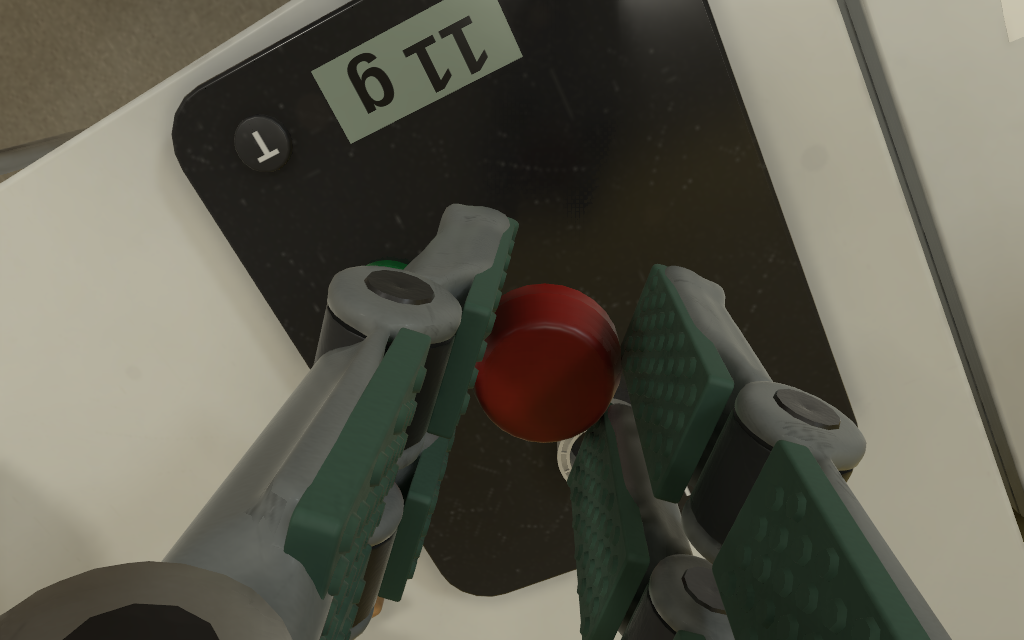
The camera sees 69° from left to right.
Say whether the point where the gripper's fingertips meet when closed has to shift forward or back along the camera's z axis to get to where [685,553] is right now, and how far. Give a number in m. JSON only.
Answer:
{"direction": "back", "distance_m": 0.018}

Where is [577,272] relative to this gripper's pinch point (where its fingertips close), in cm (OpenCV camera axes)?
(1.6, -3.0, 11.9)

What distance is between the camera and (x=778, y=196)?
25.2 centimetres

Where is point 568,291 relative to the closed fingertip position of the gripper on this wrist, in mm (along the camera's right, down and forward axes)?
(5, -20, 11)

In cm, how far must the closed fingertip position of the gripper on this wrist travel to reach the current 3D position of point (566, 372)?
0.9

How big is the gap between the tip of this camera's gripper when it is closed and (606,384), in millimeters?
13

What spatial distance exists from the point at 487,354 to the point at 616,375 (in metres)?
0.024

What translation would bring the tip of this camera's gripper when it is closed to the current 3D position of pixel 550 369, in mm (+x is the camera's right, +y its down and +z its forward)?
(1, -5, 5)

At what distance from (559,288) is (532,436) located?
28mm

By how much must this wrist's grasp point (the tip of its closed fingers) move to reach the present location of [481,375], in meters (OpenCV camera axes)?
(-0.011, -0.004, 0.007)

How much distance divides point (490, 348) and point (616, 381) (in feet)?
0.080

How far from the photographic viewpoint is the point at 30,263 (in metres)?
0.274

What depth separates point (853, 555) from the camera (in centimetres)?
6.6

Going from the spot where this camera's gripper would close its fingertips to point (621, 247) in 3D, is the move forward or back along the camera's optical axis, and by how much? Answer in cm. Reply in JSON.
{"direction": "forward", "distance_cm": 11.5}

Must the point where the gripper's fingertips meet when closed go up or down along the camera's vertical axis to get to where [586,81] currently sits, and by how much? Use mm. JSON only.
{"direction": "up", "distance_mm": 86}

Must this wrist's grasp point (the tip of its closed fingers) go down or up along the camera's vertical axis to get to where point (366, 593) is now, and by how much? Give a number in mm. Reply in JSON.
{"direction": "down", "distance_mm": 22}

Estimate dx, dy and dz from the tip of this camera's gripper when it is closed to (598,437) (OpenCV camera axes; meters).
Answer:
(0.011, 0.008, 0.012)

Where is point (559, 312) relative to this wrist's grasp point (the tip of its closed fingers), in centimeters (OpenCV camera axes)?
(0.3, -1.6, 0.4)

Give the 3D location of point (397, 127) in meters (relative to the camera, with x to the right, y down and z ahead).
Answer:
(-0.036, -0.060, 0.231)

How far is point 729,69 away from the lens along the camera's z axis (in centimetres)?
22.1
